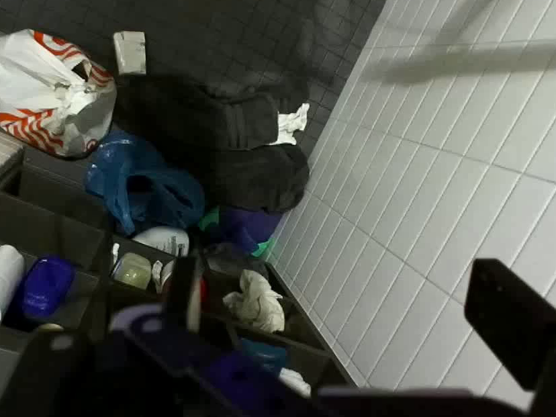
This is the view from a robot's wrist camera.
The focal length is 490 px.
farther from camera (the blue-purple bottle at (48, 286) vs the spot at (514, 84)):
spot at (514, 84)
the white-and-red bag at (48, 94) range from camera (feet):
3.9
less depth (the spot at (5, 104) vs the spot at (299, 409)):
spot at (299, 409)
the spot at (390, 80) camera range (feet):
4.5
the spot at (241, 50) depth estimate (feet):
5.0
distance camera to the spot at (285, 270) (feet):
4.9
distance from the blue-purple bottle at (48, 286) to the white-and-red bag at (48, 94) (feet):
2.0
the spot at (295, 282) z distance from camera (feet):
4.6
